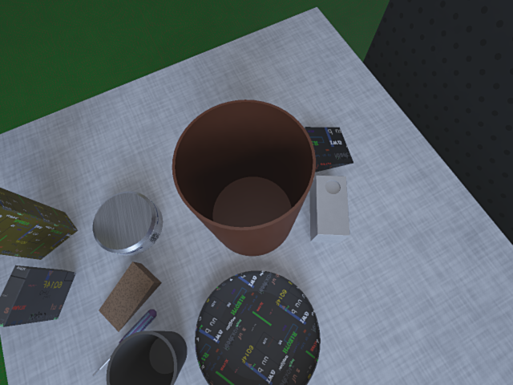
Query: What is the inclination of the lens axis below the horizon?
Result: ~71 deg
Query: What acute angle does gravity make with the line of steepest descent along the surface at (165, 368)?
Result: ~90 deg
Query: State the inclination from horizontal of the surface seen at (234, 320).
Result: ~0 deg
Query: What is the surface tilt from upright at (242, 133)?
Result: ~0 deg
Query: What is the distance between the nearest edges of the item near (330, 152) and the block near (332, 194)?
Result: ~2.8 centimeters
